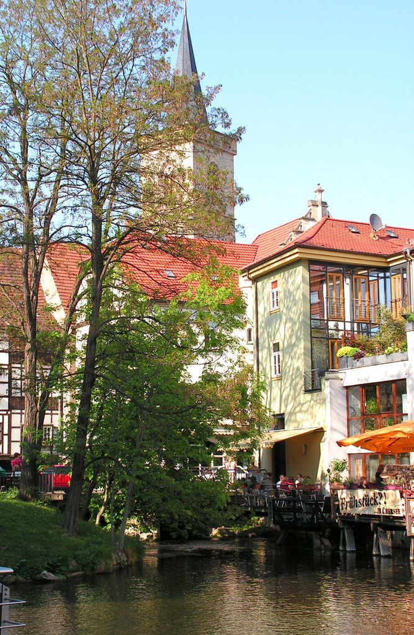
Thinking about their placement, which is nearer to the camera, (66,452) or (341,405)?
(66,452)

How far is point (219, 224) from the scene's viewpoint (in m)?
24.6

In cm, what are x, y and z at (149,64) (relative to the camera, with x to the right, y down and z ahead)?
(-165, -726, 2561)

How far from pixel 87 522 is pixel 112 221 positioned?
969 cm

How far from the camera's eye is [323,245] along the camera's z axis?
3806 centimetres

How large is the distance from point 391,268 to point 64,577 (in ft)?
71.8

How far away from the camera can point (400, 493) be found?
24484 millimetres

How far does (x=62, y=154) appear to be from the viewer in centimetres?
2520

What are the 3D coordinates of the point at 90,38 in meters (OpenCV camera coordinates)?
(-3.29, -7.87, 25.22)

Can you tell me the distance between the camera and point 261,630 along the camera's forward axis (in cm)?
1623

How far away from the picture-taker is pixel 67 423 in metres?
27.2

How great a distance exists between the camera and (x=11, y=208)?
86.4ft

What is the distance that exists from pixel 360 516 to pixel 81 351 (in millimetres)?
9911

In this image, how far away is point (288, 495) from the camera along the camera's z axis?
31.4 m

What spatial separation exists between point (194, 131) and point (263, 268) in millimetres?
15811

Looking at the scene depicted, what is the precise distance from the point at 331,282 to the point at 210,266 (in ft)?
36.4

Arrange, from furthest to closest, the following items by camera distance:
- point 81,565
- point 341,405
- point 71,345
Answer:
point 341,405 > point 71,345 > point 81,565

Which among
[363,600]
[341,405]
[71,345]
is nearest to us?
[363,600]

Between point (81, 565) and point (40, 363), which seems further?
point (40, 363)

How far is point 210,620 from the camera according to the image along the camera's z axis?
1720cm

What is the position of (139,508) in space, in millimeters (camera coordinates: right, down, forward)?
(-2141, 6059, 28297)

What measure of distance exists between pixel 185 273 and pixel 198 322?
18.2m

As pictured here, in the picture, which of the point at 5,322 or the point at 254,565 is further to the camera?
the point at 5,322
